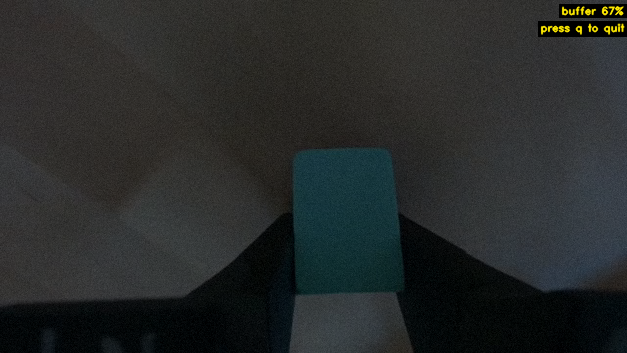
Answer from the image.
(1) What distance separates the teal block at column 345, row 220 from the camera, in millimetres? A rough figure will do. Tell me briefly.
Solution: About 87 mm from the camera.
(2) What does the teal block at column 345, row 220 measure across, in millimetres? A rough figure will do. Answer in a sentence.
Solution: It measures about 29 mm.
